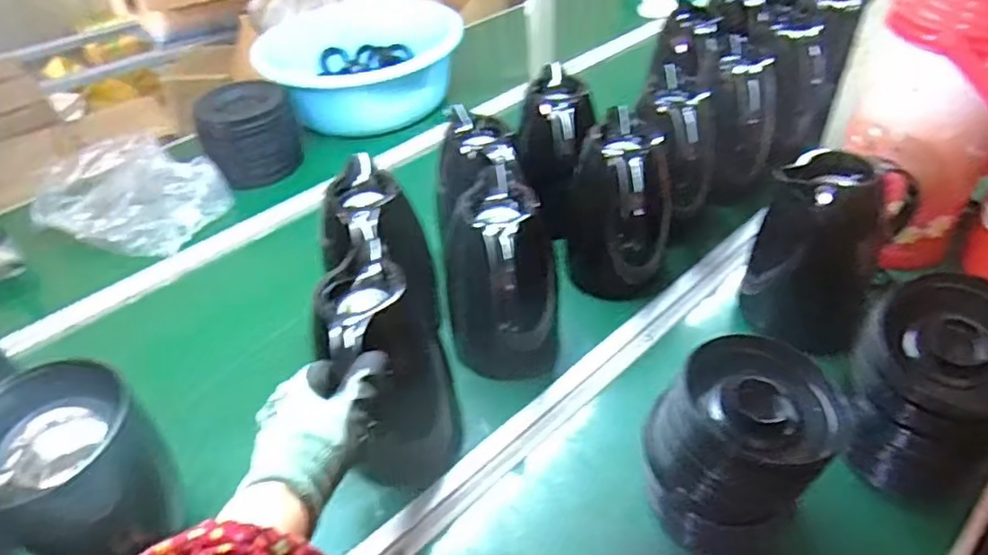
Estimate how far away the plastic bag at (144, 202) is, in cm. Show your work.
Edge pixels: (56, 164), (214, 222)
True size ~ 25.8 cm
Size in pixels = sqrt((214 - 56)**2 + (222 - 164)**2) = 168 px
Focal length ~ 630 px
Depth = focal length * true size / size in pixels = 630 * 25.8 / 168 = 96.8 cm
